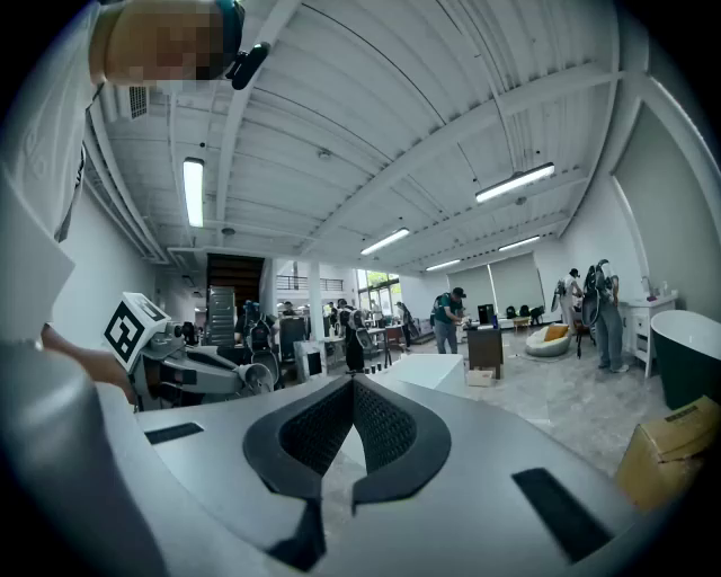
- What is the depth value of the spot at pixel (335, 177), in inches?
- 76.0 inches
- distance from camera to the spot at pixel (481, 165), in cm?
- 170.7 centimeters
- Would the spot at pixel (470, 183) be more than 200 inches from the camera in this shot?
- Nope
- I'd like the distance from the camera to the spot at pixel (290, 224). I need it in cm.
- 279.7 centimeters
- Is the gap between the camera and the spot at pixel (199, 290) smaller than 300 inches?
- Yep
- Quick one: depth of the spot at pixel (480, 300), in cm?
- 517.5 centimeters
